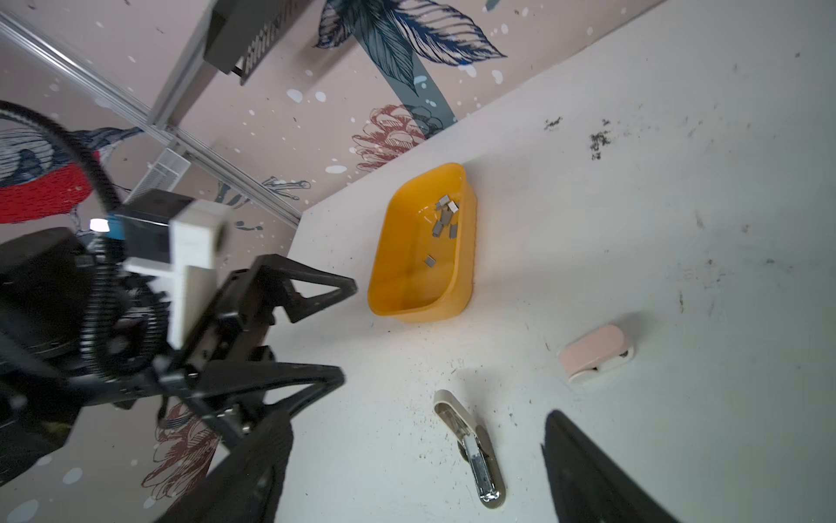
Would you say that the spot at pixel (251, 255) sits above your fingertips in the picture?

yes

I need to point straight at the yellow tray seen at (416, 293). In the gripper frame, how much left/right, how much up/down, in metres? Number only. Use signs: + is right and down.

(0.004, 0.181)

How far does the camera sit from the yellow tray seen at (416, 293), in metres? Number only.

0.485

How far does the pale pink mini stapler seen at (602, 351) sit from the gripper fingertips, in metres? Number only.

0.240

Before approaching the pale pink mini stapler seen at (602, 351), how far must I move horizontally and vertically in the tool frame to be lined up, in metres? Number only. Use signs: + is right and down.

(0.169, 0.102)

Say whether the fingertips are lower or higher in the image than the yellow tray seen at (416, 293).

lower

